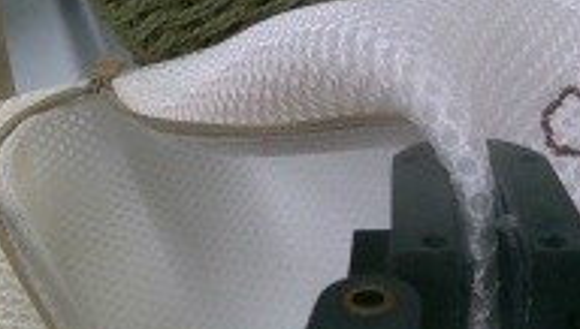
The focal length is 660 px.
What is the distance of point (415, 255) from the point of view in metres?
0.081

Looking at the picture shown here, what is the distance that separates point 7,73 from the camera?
15.10 inches

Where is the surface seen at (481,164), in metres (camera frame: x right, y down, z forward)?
(0.031, 0.000, 0.101)

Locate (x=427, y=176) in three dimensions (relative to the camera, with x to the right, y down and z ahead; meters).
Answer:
(0.022, 0.002, 0.103)

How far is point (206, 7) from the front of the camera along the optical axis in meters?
0.268

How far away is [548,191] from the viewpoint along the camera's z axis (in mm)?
90

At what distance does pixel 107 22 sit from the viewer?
26.1 cm

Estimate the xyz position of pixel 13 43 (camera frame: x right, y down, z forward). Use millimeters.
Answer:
(-146, -66, 386)

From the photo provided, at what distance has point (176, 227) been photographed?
203 millimetres

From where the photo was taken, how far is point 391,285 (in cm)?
7.7

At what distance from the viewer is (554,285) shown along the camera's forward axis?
0.250 ft

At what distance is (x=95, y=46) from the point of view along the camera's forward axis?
356 millimetres
